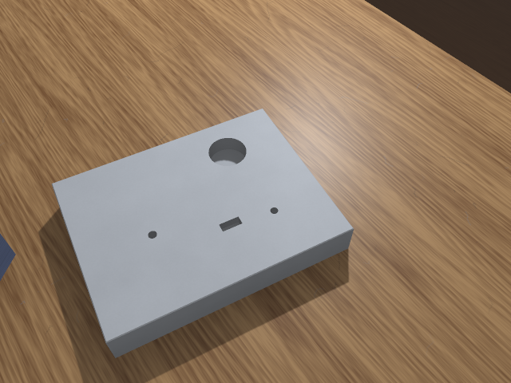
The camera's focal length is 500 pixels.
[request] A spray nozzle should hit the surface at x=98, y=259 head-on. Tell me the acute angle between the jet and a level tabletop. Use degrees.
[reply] 90
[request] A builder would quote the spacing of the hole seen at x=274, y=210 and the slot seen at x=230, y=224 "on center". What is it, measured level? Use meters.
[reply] 0.03
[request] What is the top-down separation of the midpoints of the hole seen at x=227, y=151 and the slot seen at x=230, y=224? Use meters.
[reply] 0.05
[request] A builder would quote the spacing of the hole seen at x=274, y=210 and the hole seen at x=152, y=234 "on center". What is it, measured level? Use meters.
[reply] 0.07
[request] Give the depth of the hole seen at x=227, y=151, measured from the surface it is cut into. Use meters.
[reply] 0.01
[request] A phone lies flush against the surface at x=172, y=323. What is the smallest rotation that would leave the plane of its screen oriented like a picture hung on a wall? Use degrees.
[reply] 0
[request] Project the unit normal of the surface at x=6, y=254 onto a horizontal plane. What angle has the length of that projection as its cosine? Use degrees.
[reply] 0
